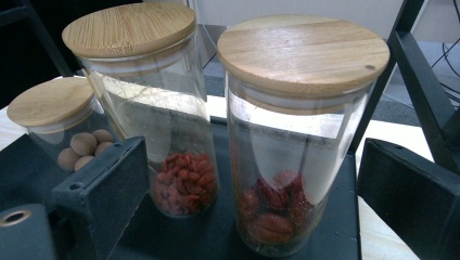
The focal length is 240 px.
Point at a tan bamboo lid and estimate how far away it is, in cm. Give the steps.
Position in the image: (305, 56)
Opposite edges: (219, 57), (388, 57)
Size in pixels = 388 − 219 = 169 px
Actual size ≈ 6.1 cm
Depth = focal length × actual size / size in pixels = 240 × 6.1 / 169 = 8.7 cm
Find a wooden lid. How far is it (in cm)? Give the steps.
Position in the image: (128, 29)
Opposite edges: (65, 43), (194, 17)
Size in pixels = √((194 − 65)² + (43 − 17)²) = 132 px
Actual size ≈ 6.2 cm
Depth = focal length × actual size / size in pixels = 240 × 6.2 / 132 = 11.3 cm
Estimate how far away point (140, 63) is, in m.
0.109
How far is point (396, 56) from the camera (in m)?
0.161
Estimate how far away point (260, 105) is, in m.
0.090
